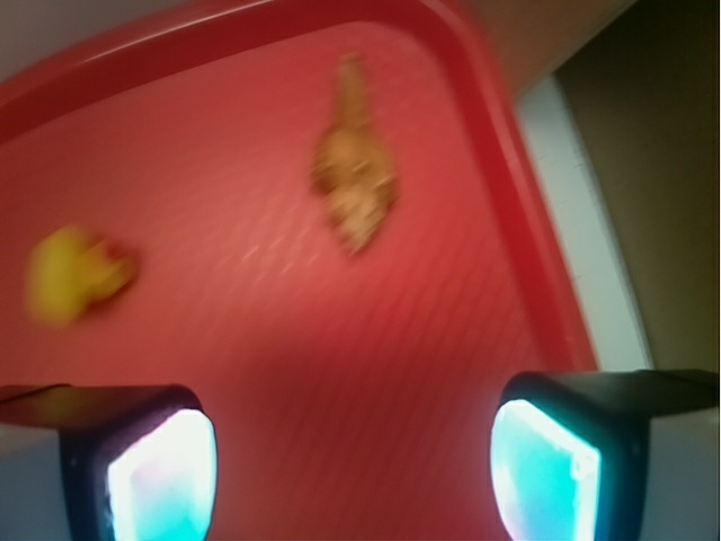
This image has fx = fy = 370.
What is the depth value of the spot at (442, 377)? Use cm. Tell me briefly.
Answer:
The estimated depth of the spot at (442, 377) from the camera is 16.3 cm.
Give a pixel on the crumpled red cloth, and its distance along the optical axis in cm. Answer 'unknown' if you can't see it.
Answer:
unknown
